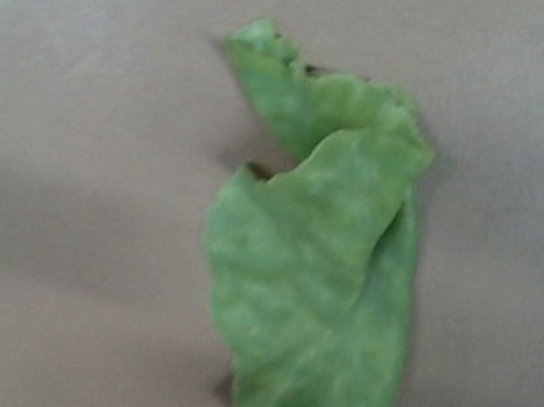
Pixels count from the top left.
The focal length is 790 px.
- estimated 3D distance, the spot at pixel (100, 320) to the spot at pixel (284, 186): 8 cm
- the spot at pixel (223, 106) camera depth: 26 cm
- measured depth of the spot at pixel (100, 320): 27 cm
